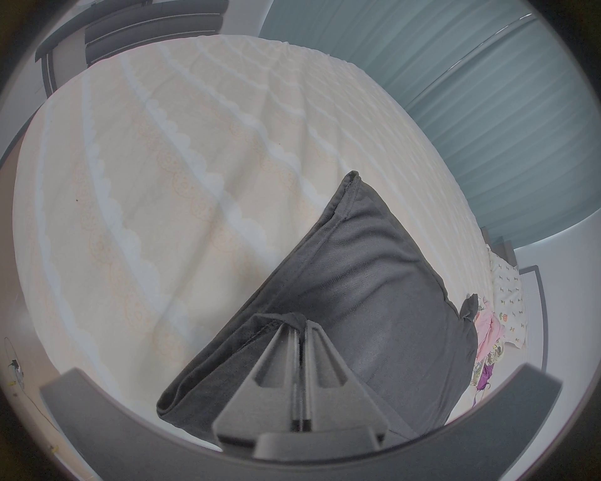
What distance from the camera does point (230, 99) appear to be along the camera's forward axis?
0.153 metres

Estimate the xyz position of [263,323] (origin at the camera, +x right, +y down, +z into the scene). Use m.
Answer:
(-0.023, 0.053, 0.096)

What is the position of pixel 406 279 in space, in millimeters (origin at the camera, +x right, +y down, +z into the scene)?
(137, 50, 182)

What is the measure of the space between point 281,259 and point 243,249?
30 mm

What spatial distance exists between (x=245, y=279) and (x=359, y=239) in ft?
0.379

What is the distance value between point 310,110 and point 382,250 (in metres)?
0.230

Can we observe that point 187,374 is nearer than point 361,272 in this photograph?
Yes

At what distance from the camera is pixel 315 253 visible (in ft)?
0.439

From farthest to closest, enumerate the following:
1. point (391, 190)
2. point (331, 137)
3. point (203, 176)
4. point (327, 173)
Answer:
point (391, 190) → point (331, 137) → point (327, 173) → point (203, 176)

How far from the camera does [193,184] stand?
11.0 cm

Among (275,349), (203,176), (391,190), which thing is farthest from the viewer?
(391,190)

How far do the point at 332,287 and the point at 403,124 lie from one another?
2.339 ft

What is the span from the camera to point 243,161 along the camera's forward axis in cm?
13.3

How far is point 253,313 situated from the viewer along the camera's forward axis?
99mm

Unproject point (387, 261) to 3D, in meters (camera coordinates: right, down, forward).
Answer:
(0.102, 0.024, 0.173)

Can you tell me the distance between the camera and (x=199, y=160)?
0.382ft

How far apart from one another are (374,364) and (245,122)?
0.278 metres

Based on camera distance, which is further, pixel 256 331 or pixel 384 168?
pixel 384 168

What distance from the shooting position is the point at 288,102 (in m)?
0.191

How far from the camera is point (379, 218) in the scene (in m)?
0.182

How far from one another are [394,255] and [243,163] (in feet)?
0.635

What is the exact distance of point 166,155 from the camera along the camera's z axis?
0.104 metres

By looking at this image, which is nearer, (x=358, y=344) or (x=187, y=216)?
(x=187, y=216)
